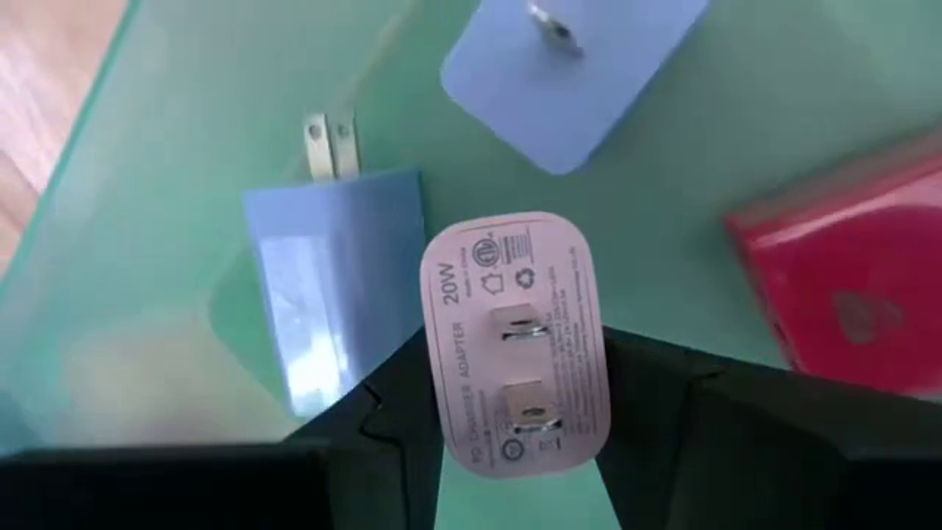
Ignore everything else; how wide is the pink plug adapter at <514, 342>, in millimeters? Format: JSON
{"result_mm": 29}
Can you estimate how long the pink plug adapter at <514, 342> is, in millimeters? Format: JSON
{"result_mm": 44}
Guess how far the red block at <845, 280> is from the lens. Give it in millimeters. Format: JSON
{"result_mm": 92}
